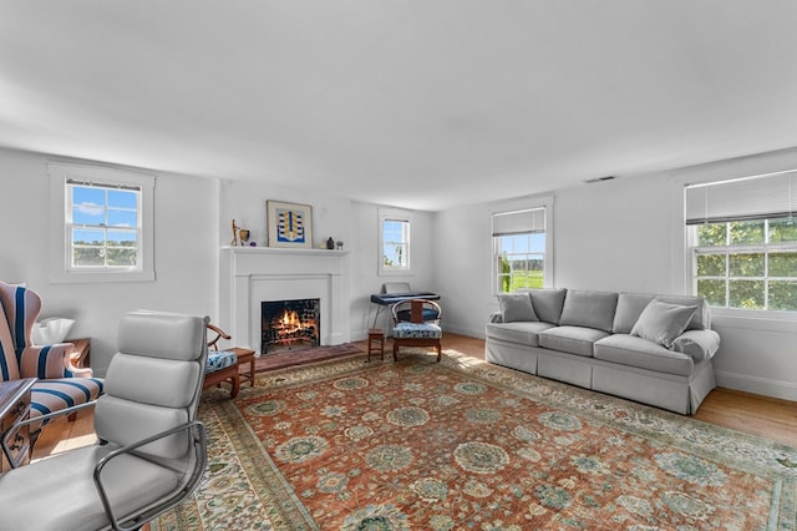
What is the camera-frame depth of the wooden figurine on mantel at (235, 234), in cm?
472.7
